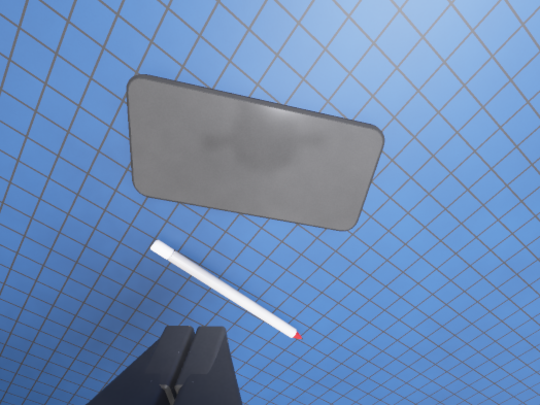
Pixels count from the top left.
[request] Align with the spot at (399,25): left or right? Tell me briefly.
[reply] The answer is right.
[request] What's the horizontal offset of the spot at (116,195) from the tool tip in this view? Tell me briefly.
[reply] 89 millimeters left, roughly.
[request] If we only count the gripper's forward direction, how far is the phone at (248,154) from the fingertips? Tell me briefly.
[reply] About 112 millimeters.
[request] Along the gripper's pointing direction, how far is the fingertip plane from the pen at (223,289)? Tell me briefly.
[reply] 110 millimeters along the approach axis.
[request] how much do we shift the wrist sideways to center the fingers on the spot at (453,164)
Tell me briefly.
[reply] 127 millimeters right or so.
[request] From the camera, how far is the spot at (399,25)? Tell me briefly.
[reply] Close to 152 millimeters.
